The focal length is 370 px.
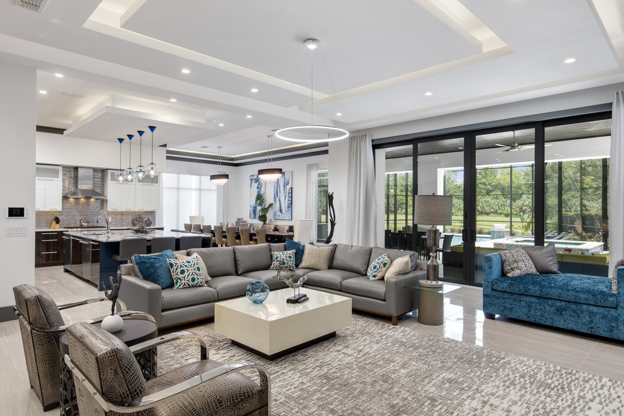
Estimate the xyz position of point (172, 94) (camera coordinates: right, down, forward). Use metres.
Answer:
(-1.89, -1.53, 5.03)

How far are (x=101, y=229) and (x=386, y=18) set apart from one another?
7860mm

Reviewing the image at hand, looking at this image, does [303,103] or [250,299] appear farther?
[303,103]

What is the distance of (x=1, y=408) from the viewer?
7.86ft

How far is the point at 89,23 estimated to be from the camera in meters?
3.30

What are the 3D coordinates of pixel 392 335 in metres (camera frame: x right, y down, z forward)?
(0.83, 1.31, 3.82)

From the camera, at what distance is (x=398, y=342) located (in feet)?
11.9

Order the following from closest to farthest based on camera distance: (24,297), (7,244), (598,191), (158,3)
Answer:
(24,297) < (158,3) < (7,244) < (598,191)

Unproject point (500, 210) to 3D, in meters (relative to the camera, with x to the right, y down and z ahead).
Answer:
(2.94, 0.04, 5.78)

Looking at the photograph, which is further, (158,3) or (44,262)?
(44,262)

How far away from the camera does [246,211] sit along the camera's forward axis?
42.3 feet

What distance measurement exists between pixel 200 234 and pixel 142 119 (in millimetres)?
2250

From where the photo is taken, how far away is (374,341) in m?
3.63

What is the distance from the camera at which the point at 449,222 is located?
14.1 feet

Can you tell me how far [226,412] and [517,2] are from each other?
3.38 metres

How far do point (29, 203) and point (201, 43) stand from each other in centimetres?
274

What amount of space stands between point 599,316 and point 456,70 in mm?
2940

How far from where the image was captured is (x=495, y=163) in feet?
19.1

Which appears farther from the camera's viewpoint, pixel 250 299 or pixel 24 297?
pixel 250 299

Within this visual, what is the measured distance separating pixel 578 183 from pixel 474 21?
2.88 m

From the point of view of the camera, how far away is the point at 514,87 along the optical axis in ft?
15.6

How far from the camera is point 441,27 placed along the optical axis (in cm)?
323

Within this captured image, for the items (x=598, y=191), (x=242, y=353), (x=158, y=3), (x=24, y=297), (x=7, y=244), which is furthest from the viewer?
(x=598, y=191)
